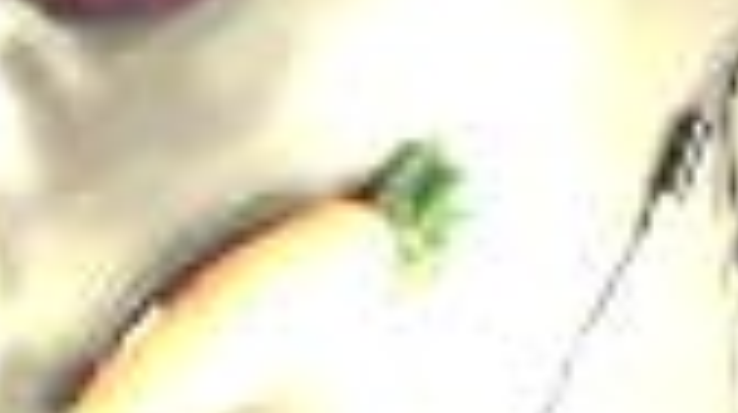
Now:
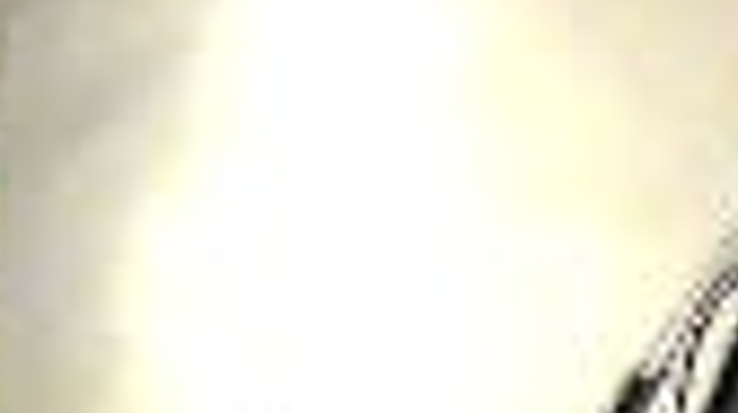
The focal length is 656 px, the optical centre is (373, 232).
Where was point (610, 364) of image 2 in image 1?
[656, 100]
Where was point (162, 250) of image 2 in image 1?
out of view
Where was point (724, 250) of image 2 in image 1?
out of view
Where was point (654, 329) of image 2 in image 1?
[691, 79]
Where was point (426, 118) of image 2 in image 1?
out of view
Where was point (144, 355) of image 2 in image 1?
[336, 49]
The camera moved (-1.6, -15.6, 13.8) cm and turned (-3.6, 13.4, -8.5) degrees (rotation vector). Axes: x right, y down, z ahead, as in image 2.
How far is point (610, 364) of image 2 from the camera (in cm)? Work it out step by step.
Match in image 1: (656, 100)
Lens distortion: too large to triangulate
Estimated depth ≈ 30.8 cm
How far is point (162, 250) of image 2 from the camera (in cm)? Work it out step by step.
Match in image 1: out of view, so can't triangulate
Estimated depth ≈ 17.2 cm
